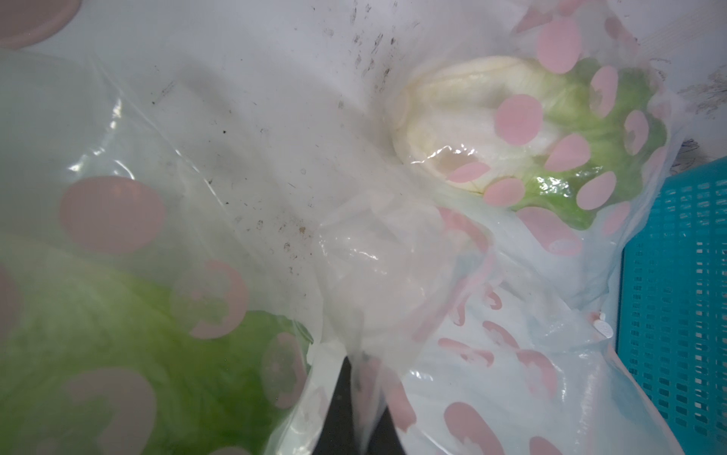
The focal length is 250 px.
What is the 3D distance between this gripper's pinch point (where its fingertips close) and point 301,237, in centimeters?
9.6

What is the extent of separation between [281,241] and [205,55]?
0.116m

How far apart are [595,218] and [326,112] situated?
204 millimetres

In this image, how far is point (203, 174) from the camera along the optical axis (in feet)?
0.498

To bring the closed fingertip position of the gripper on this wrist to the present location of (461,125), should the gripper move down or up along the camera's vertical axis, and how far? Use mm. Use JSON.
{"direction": "up", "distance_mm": 103}

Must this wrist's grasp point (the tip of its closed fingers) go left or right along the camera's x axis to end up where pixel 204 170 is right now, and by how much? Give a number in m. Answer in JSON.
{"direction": "left", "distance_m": 0.092}

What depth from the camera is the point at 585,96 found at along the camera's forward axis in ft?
0.469

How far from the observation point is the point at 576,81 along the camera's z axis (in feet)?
0.459

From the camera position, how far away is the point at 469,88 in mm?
144

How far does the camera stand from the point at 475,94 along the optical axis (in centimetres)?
14.2

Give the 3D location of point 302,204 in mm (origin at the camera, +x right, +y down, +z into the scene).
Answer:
(-39, -12, 174)

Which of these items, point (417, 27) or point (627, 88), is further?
point (417, 27)

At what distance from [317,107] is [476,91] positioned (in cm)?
10.4

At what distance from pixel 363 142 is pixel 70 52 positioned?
16.7 cm

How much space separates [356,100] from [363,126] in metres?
0.019

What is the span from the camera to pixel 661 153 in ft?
0.574

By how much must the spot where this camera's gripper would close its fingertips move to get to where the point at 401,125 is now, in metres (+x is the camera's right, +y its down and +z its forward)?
(0.027, -0.109, 0.068)

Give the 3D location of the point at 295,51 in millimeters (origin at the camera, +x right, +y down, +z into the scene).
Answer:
(-44, -113, 179)

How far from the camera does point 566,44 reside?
5.28 inches

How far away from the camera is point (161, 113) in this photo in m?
0.145

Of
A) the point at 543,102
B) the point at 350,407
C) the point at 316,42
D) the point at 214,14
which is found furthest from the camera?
the point at 316,42

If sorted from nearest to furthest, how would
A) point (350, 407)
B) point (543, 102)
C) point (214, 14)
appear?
point (350, 407) < point (543, 102) < point (214, 14)

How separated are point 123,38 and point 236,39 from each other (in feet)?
0.191

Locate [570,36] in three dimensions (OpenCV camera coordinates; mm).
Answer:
(111, -92, 134)

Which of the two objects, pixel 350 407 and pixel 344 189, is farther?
pixel 344 189

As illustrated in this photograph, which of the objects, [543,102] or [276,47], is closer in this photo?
[543,102]

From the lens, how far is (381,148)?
202 mm
